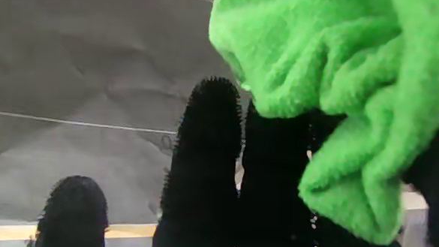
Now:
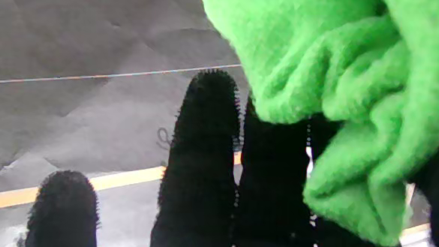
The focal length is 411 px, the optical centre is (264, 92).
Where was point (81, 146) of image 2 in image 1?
[8, 189]
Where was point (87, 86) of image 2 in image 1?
[32, 127]
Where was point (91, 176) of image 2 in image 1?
[10, 223]
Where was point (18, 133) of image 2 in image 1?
out of view
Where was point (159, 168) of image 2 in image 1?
hidden
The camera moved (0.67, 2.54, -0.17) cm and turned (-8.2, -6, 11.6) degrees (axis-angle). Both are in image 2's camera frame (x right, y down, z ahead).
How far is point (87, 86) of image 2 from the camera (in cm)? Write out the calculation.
Match in image 1: (32, 127)
Lens distortion: small
Without the rotation = (32, 127) rotated by (8.2, 6, -11.6) degrees = (92, 107)
Shift in y = 107 - 86 = 21 px
Pixels from centre = 107 - 92 = 15 px
Depth = (focal length * move down - pixels from centre * move ahead) / shift = (411 * 2.54 - 15 * (-0.17)) / 21 = (1043.94 - (-2.55)) / 21 = 1046.49 / 21 = 49.8 cm
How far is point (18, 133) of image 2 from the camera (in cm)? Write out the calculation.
Match in image 1: out of view, so can't triangulate
Depth by eye: about 48.0 cm
